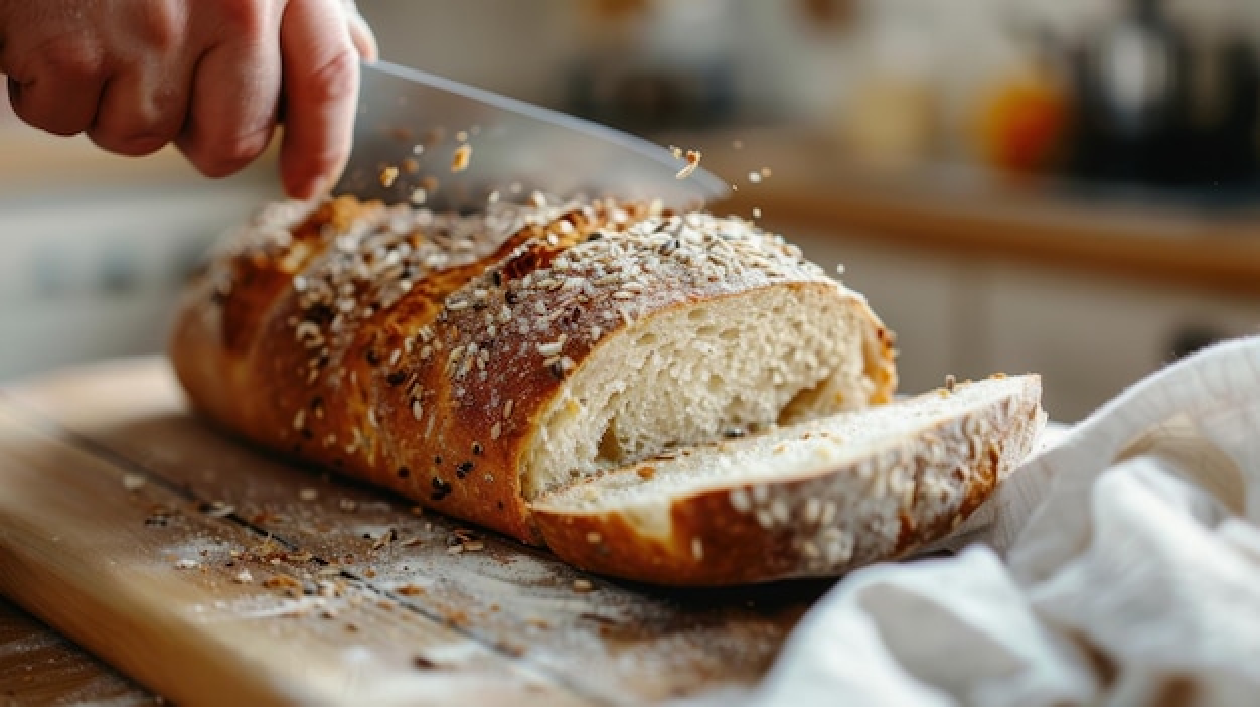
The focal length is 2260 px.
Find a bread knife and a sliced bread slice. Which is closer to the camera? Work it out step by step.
Bread knife: at (498, 150), depth ≈ 70.6 cm
Sliced bread slice: at (802, 492), depth ≈ 56.2 cm
Compare the depths: 56.2 < 70.6
Closer: sliced bread slice
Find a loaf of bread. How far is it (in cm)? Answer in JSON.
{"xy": [588, 385], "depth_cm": 61.9}
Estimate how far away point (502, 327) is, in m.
0.64
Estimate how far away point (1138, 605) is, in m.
0.51
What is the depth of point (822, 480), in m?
0.56
